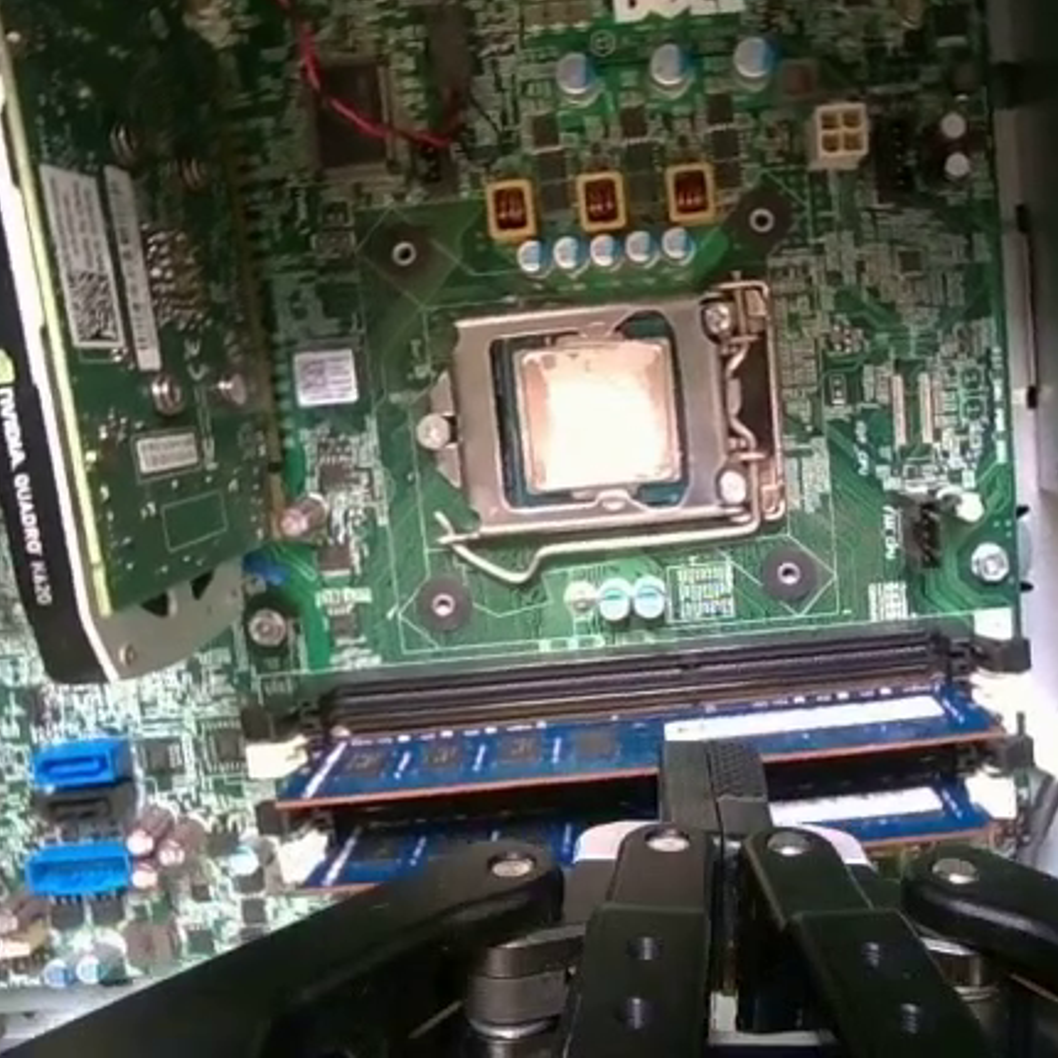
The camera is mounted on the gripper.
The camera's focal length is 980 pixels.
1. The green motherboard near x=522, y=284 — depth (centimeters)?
Approx. 20.3 centimeters.
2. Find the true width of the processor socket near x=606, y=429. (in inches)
Approx. 2.0 inches.
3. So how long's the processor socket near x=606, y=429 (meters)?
Approx. 0.073 meters.
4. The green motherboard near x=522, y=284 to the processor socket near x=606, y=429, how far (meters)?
Approx. 0.035 meters.
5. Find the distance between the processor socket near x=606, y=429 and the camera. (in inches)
Approx. 8.0 inches.
